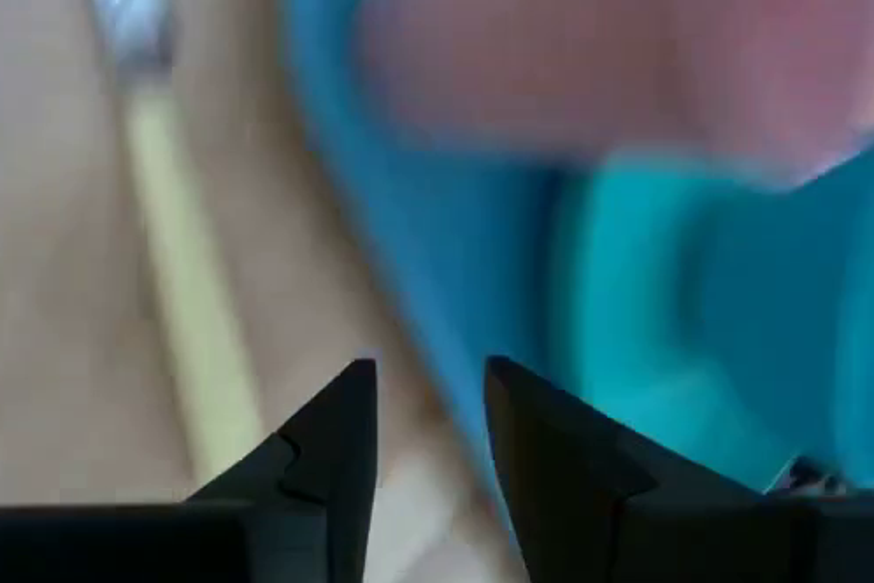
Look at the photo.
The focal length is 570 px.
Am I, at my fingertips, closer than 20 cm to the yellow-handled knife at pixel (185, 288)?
Yes.
